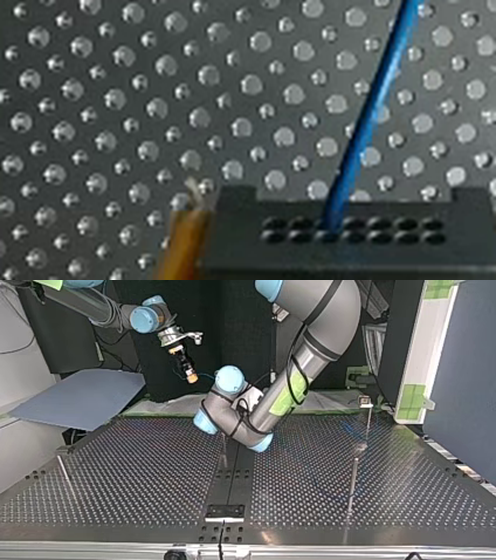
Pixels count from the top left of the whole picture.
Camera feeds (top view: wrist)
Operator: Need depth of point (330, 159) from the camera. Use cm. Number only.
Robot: 39.2
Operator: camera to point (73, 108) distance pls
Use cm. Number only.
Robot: 40.9
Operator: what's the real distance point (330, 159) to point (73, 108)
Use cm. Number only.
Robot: 12.0
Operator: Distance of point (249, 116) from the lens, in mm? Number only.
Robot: 396
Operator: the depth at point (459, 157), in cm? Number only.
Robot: 38.2
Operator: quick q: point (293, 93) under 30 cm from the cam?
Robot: Nope
